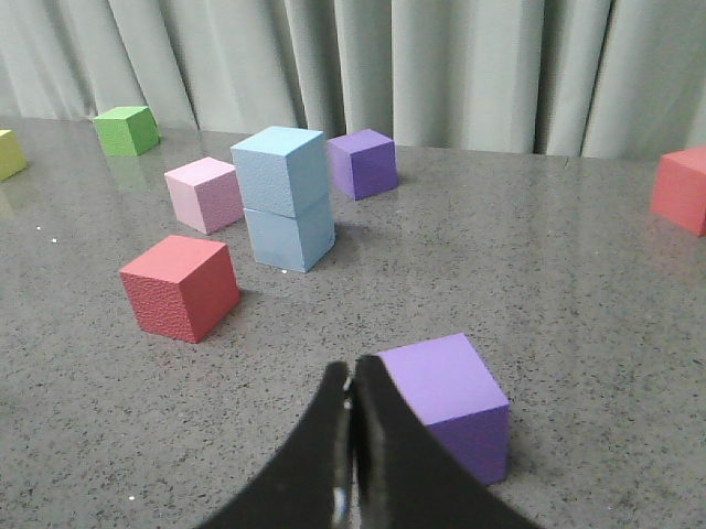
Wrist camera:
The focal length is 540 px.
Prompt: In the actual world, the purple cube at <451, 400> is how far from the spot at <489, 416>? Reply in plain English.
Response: The estimated distance from the spot at <489, 416> to the purple cube at <451, 400> is 20 millimeters.

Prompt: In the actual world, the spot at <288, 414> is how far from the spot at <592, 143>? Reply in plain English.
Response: The estimated distance from the spot at <592, 143> to the spot at <288, 414> is 525 millimeters.

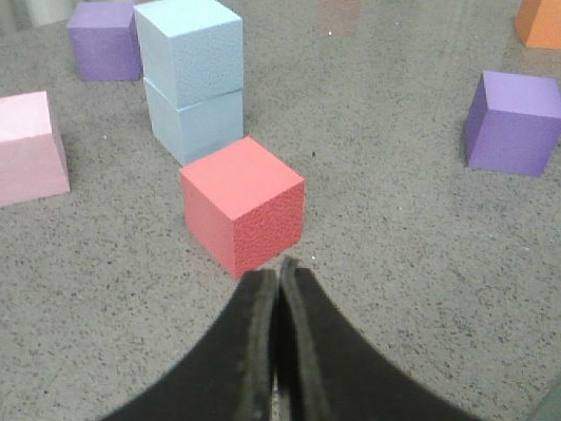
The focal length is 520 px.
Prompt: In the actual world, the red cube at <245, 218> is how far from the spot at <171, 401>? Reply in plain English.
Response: The estimated distance from the spot at <171, 401> to the red cube at <245, 218> is 255 millimeters.

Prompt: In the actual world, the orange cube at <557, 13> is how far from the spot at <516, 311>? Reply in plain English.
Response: The estimated distance from the spot at <516, 311> to the orange cube at <557, 13> is 402 millimeters.

